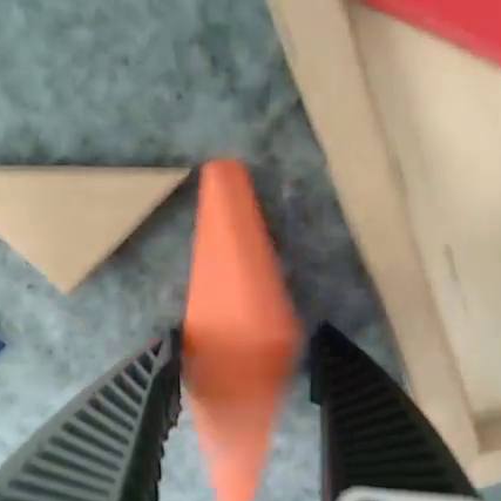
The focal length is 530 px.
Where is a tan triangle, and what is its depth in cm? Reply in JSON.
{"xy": [62, 214], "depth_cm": 10.0}
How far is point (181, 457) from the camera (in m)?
0.136
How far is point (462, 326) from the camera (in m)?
0.117
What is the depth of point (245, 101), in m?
0.100
